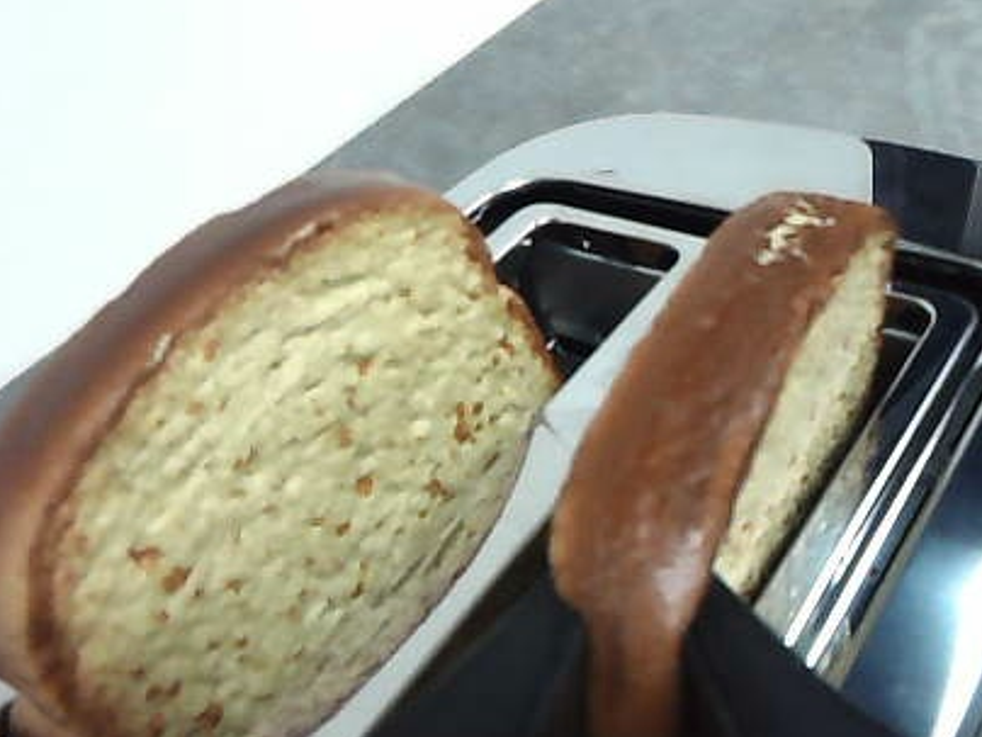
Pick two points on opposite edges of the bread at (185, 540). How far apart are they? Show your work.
Actual size ≈ 10.4 cm
Endpoints: (10, 716), (482, 243)
Size in the image = √((482 - 10)² + (716 - 243)²) = 668 px
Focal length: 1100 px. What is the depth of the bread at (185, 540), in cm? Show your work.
Distance from the camera = focal length × actual size / size in the image = 1100 × 10.4 / 668 = 17.1 cm
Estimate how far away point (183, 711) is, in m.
0.161
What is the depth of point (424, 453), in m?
0.193
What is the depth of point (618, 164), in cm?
25.6
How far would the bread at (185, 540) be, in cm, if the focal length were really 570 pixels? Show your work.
Distance from the camera = focal length × actual size / size in the image = 570 × 10.4 / 668 = 8.9 cm
